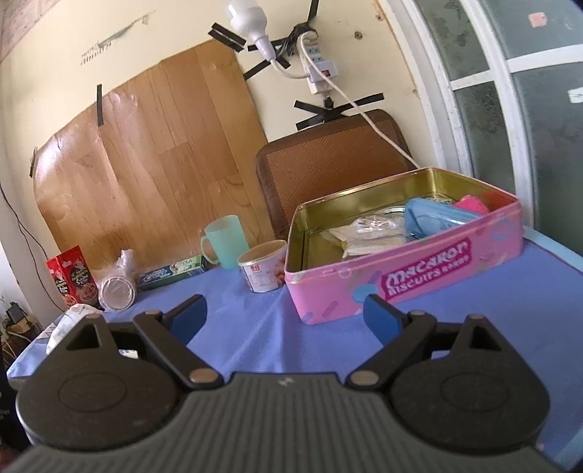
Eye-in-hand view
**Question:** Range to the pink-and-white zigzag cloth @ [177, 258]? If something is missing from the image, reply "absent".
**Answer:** absent

